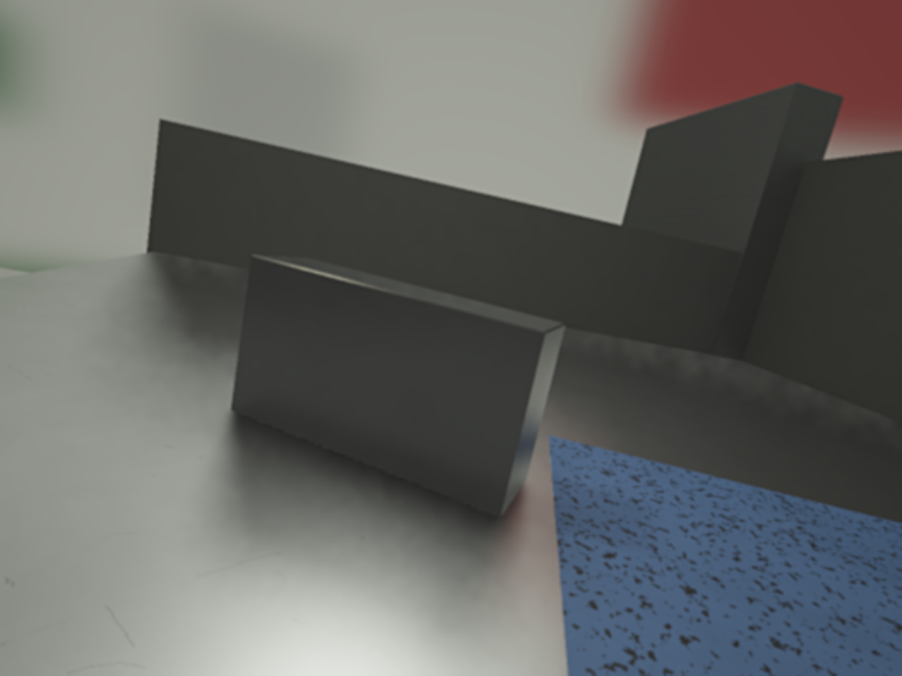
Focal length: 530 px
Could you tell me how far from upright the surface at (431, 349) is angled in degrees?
Around 0°.
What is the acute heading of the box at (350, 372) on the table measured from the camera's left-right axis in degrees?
Around 23°.
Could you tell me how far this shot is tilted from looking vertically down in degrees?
Around 79°.
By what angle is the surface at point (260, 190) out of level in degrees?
Around 90°.
